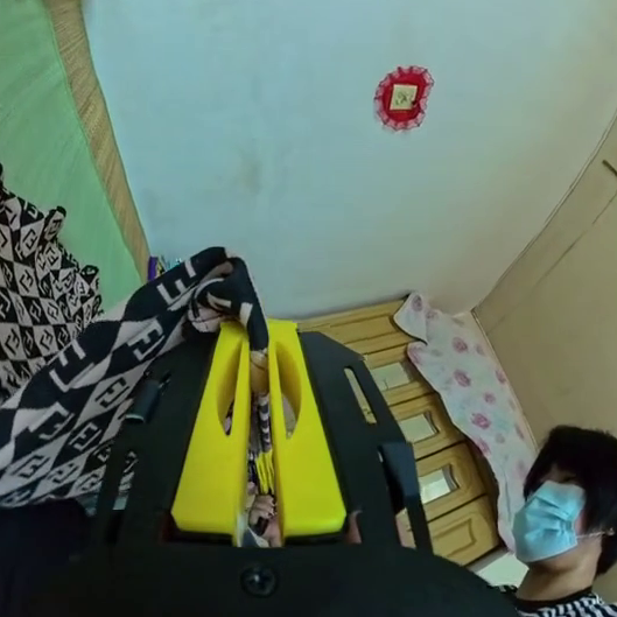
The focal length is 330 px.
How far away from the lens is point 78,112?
683 millimetres

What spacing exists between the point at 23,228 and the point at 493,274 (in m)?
3.64

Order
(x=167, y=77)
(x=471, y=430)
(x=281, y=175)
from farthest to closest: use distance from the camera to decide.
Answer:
(x=471, y=430), (x=281, y=175), (x=167, y=77)

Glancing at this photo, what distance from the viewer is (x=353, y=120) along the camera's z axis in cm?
136.9

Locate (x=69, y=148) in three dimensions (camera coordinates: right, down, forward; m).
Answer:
(-0.581, -0.419, 0.621)

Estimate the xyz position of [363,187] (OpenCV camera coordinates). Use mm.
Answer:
(309, -659, 1717)

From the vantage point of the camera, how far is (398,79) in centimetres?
124.5

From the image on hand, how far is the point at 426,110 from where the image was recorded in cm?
141.2

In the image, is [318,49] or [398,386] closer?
[318,49]

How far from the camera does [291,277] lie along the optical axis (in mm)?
2169

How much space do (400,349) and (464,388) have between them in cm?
59.8

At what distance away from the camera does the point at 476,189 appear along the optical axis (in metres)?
1.99

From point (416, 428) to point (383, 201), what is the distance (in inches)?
62.55

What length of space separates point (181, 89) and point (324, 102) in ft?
1.95

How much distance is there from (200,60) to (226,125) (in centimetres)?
30.0

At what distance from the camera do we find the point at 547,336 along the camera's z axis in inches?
106.43

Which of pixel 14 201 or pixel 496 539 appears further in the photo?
pixel 496 539

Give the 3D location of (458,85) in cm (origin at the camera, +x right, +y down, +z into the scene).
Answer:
(77.4, -109.5, 132.9)

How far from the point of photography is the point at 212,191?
1.44m

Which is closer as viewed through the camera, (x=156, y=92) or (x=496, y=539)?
(x=156, y=92)

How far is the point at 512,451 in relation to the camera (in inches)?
80.13

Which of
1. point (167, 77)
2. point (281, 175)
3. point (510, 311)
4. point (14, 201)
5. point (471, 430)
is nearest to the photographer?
point (14, 201)

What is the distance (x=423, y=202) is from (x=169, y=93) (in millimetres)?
1557
